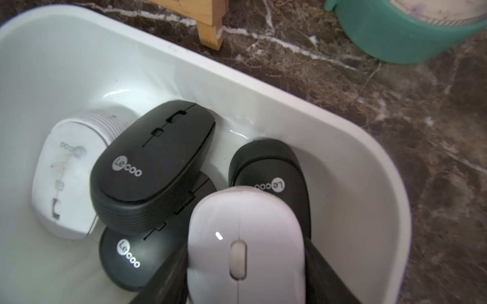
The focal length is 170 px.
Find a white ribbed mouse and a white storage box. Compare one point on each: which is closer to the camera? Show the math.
White ribbed mouse: pixel (63, 179), depth ≈ 12.3 cm
White storage box: pixel (290, 105), depth ≈ 8.9 cm
Compare the depths: 8.9 < 12.3
Closer: white storage box
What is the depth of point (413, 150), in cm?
15.1
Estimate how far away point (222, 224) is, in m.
0.077
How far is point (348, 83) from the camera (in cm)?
15.8
